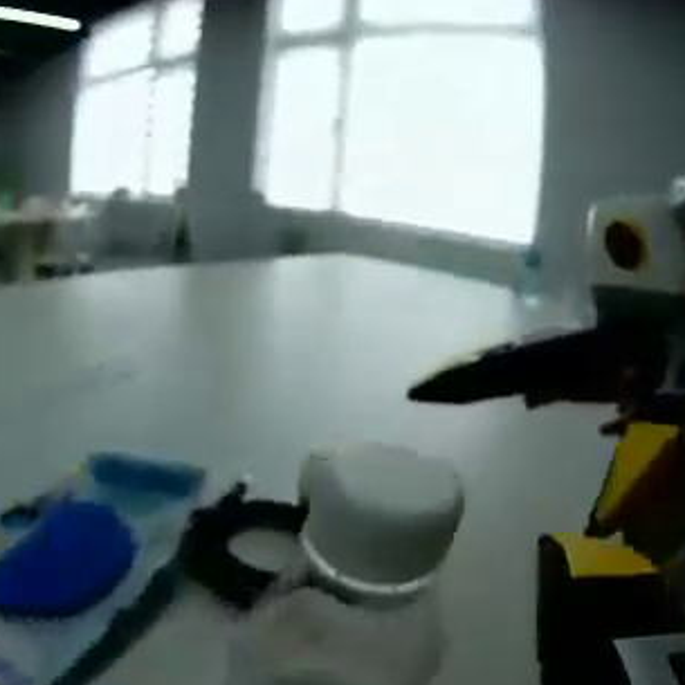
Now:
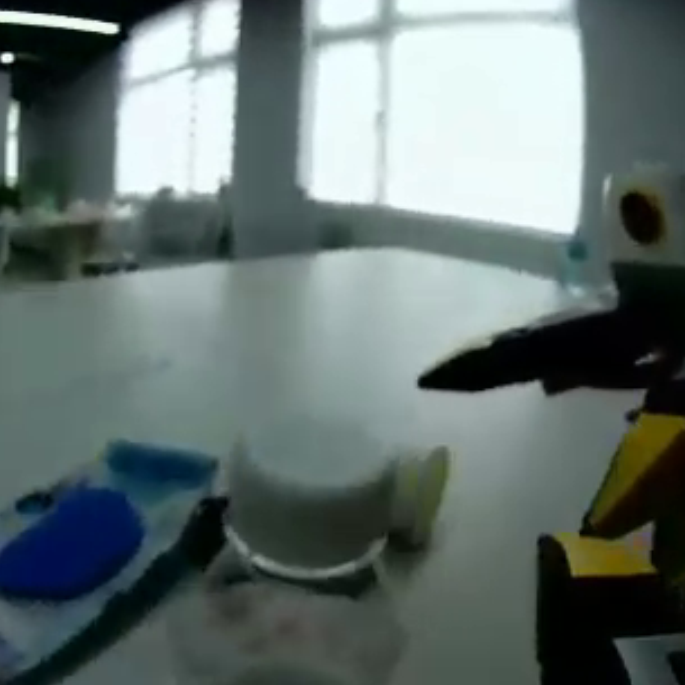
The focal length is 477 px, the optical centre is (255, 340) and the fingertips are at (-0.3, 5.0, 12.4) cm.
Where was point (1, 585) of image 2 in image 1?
out of view
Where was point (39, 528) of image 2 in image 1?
[27, 544]
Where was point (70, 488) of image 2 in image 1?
[55, 501]
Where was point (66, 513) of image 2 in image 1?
[53, 527]
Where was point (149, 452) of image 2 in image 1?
[135, 463]
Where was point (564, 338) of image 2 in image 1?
[547, 354]
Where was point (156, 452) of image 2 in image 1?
[142, 463]
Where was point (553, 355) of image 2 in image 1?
[536, 370]
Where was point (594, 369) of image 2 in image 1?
[573, 383]
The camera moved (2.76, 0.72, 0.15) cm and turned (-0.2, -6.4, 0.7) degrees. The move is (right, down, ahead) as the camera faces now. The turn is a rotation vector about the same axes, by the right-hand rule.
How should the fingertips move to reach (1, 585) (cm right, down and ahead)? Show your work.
Same point in image 1: out of view, so can't triangulate
Depth ≈ 21.8 cm
Right of the camera ≈ -14.6 cm
Down from the camera ≈ 14.0 cm
From the fingertips = (right, down, depth) - fingertips = (-14.6, 14.0, 21.8) - (-0.3, 5.0, 12.4) = (-14.3, 9.0, 9.4) cm
Would the fingertips close on that exact spot? no
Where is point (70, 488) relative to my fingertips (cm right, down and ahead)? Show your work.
Same point in image 1: (55, 501)
Lens distortion: too large to triangulate
Depth ≈ 31.9 cm
Right of the camera ≈ -13.6 cm
Down from the camera ≈ 10.9 cm
From the fingertips = (right, down, depth) - fingertips = (-13.6, 10.9, 31.9) - (-0.3, 5.0, 12.4) = (-13.3, 5.9, 19.5) cm
Would the fingertips close on that exact spot? no
